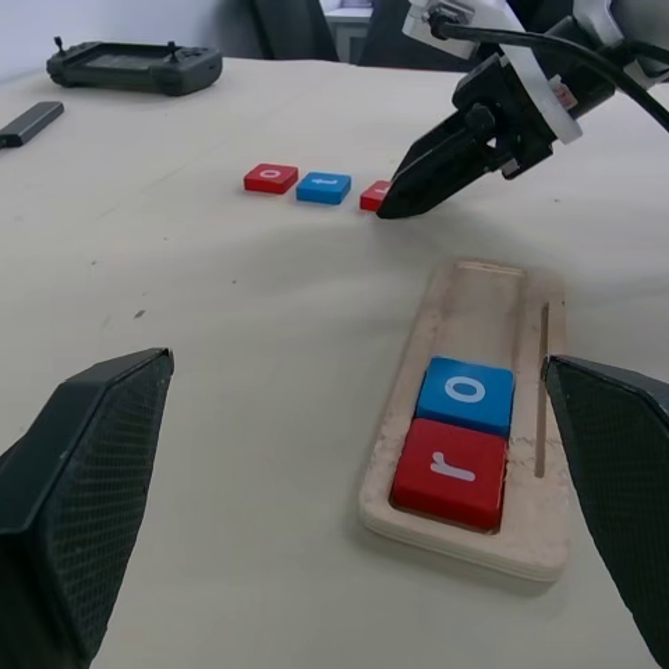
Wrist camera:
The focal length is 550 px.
The red block at <452, 467> — how wide is it in reality? I need it in centimeters. No need to be exact.
Answer:
About 3 centimeters.
Before I do anything, I need to know how wide the blue block at <464, 393> is. I need it in centimeters. No need to be exact.
Answer:
About 3 centimeters.
how far apart the red block at <452, 467> and the blue block at <464, 393>
I need it in centimeters. No need to be exact.
Answer:
About 3 centimeters.
